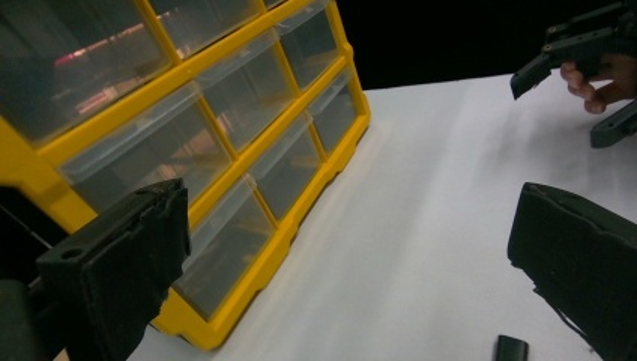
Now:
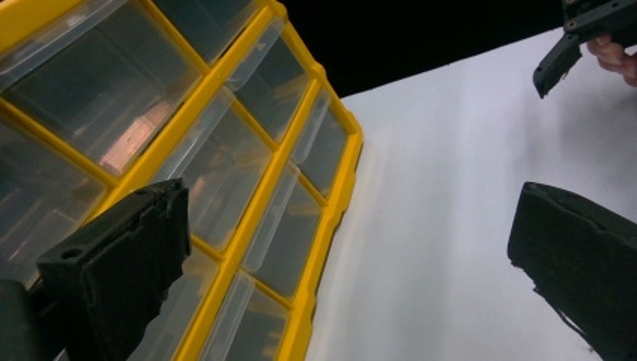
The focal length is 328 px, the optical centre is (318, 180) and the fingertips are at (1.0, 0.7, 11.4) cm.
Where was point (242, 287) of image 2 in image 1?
[245, 185]
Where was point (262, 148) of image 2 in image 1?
[286, 92]
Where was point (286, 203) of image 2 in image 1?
[295, 139]
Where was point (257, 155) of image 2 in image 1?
[280, 98]
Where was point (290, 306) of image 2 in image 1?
[276, 225]
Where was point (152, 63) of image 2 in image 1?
out of view
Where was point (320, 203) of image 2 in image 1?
[321, 158]
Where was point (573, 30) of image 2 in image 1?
[547, 51]
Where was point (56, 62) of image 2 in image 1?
out of view
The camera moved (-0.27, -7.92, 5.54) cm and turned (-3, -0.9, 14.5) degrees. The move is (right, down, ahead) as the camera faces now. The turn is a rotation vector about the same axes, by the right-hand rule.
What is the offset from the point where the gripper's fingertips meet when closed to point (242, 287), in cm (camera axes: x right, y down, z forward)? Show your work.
In image 1: (245, 185)
Lens distortion: small
Corrected for the turn = (245, 185) rotated by (3, 0.9, -14.5) degrees = (252, 185)
Shift in y = 185 - 287 = -102 px
Pixels from centre = 185 - 180 = 5 px
Depth = (focal length * move down - pixels from centre * move ahead) / shift = (328 * (-7.92) - 5 * 5.54) / (-102) = (-2597.76 - 27.7) / (-102) = -2625.46 / (-102) = 25.7 cm
Right of the camera = (x - centre x) * depth / focal length = (242 - 318) * 25.7 / 328 = -6.0 cm
Down from the camera = (y - centre y) * depth / focal length = (287 - 180) * 25.7 / 328 = 8.4 cm
From the fingertips = (right, down, depth) - fingertips = (-6.0, 8.4, 25.7) - (1.0, 0.7, 11.4) = (-7.0, 7.7, 14.3) cm
Between the fingers? no
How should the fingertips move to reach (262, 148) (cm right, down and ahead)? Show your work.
In image 1: (286, 92)
Lens distortion: small
Corrected for the turn = (286, 92) rotated by (3, 0.9, -14.5) degrees = (267, 84)
Shift in y = 84 - 148 = -64 px
Pixels from centre = 84 - 180 = -96 px
Depth = (focal length * move down - pixels from centre * move ahead) / shift = (328 * (-7.92) - (-96) * 5.54) / (-64) = (-2597.76 - (-531.84)) / (-64) = -2065.92 / (-64) = 32.3 cm
Right of the camera = (x - centre x) * depth / focal length = (262 - 318) * 32.3 / 328 = -5.5 cm
Down from the camera = (y - centre y) * depth / focal length = (148 - 180) * 32.3 / 328 = -3.2 cm
From the fingertips = (right, down, depth) - fingertips = (-5.5, -3.2, 32.3) - (1.0, 0.7, 11.4) = (-6.5, -3.9, 20.9) cm
Between the fingers? no
